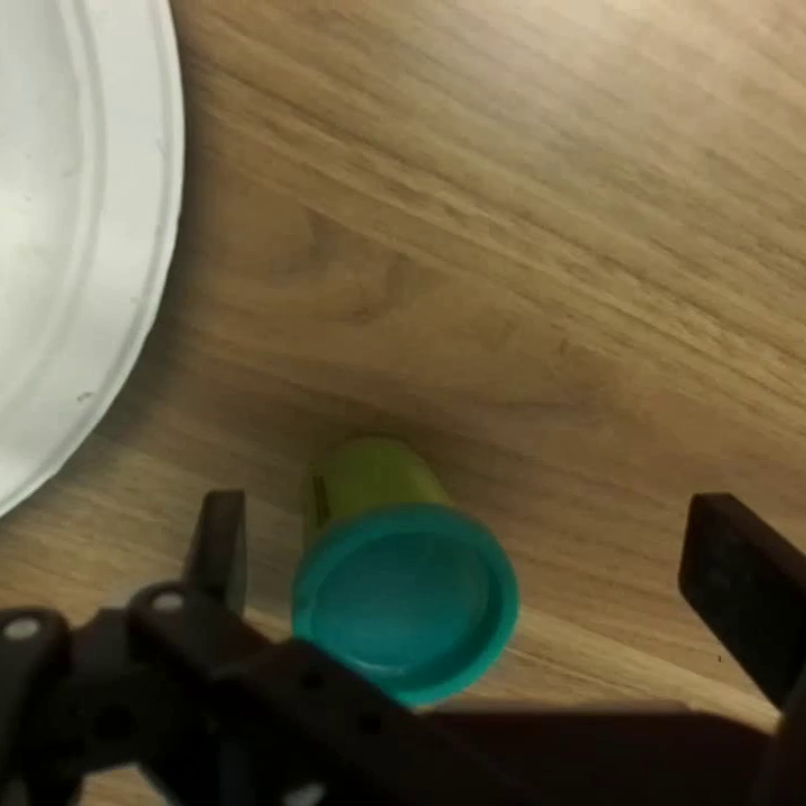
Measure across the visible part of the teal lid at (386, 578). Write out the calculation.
Actual size ≈ 4.9 cm
Opposite edges: (319, 536), (500, 650)
Apparent size = √((500 − 319)² + (650 − 536)²) = 214 px
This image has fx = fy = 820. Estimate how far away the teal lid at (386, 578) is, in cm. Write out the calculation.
Distance from the camera = focal length × actual size ÷ apparent size = 820 × 4.9 ÷ 214 = 18.8 cm
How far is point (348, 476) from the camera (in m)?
0.200
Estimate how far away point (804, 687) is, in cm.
9.1
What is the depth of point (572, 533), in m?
0.239
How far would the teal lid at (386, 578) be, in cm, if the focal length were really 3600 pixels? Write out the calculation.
Distance from the camera = focal length × actual size ÷ apparent size = 3600 × 4.9 ÷ 214 = 82.4 cm
